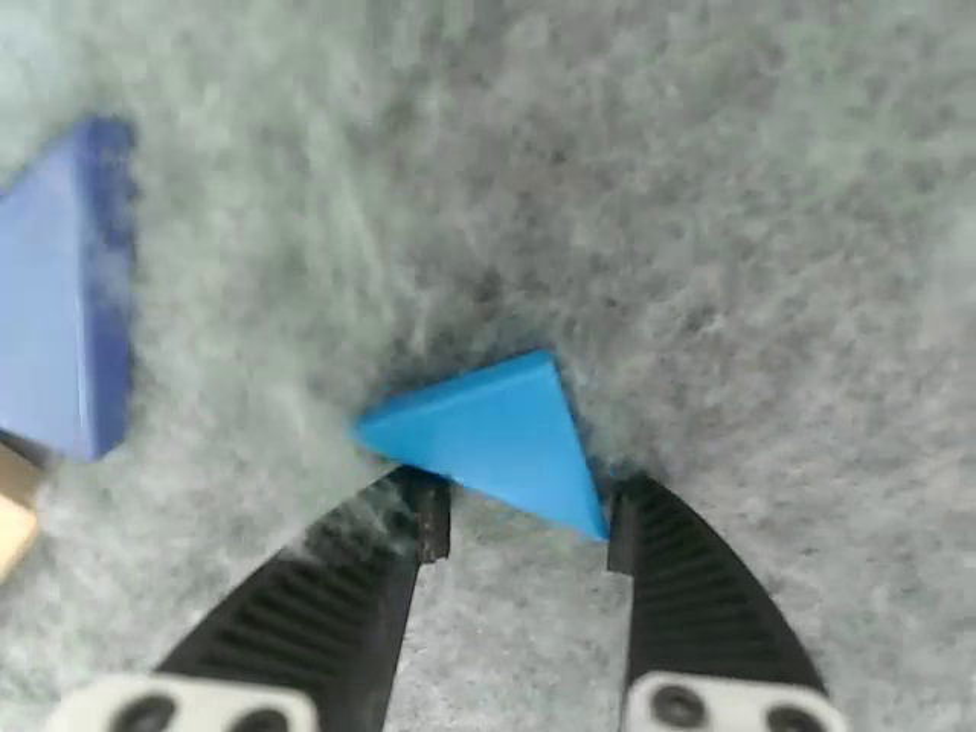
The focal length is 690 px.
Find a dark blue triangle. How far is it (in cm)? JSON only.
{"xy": [66, 217], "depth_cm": 10.3}
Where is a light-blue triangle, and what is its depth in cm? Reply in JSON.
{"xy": [493, 427], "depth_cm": 11.2}
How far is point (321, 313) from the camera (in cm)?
11.2
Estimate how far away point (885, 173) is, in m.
0.09
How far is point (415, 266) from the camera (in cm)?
10.6
